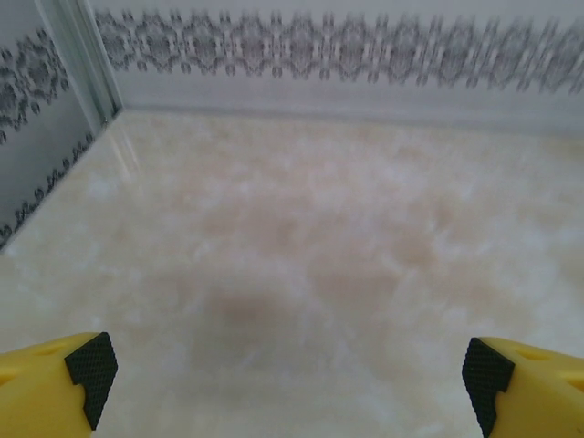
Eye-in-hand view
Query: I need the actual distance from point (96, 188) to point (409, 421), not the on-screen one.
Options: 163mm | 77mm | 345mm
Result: 345mm
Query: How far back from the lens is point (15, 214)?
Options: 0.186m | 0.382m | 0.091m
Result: 0.382m
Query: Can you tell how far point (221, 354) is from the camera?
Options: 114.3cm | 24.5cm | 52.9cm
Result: 24.5cm
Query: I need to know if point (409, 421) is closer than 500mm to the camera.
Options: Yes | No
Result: Yes
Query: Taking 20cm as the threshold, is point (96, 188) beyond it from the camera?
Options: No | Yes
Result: Yes
